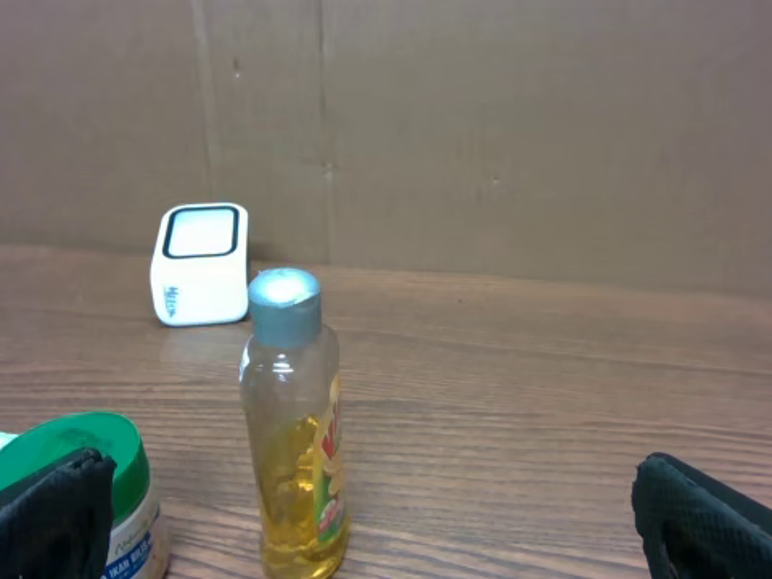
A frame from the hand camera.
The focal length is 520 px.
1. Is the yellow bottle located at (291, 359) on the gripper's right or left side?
With the gripper as reference, the yellow bottle located at (291, 359) sits to the left.
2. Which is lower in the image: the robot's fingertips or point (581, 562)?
In the image, point (581, 562) appears lower than the robot's fingertips.
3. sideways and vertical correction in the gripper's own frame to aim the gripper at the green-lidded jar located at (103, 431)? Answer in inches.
The sideways and vertical offset from the gripper's axis to the green-lidded jar located at (103, 431) is 5.5in left and 3.9in down.
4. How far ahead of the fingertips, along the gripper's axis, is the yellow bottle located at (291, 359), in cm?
Counting only the direction the gripper points, the yellow bottle located at (291, 359) is ahead of the jaw tips by 12.0cm.
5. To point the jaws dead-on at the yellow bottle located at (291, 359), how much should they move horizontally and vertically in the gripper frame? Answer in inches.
Aligning the claw with the yellow bottle located at (291, 359) in the tool frame takes 1.6in left and 2.0in down.
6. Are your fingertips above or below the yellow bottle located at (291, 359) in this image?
In the image, the fingertips are below the yellow bottle located at (291, 359).
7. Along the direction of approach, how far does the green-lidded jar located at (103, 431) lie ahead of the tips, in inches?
The along-axis distance from the fingertips to the green-lidded jar located at (103, 431) works out to 5.0in.
